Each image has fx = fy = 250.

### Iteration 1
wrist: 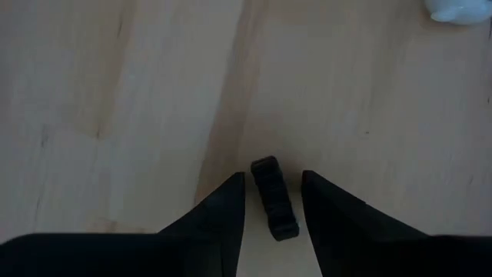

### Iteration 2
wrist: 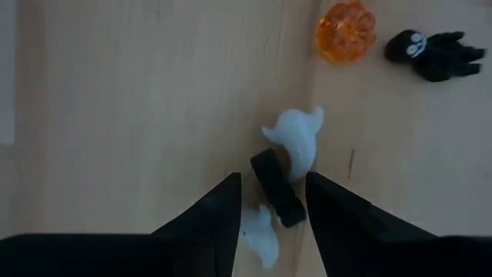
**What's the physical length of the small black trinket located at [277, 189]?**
34 mm

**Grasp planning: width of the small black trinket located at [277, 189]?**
11 mm


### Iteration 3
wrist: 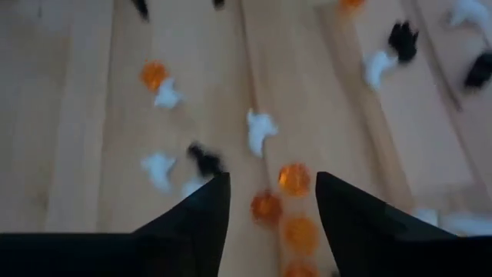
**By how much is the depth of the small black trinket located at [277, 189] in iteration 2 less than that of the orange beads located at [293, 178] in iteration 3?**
68 mm

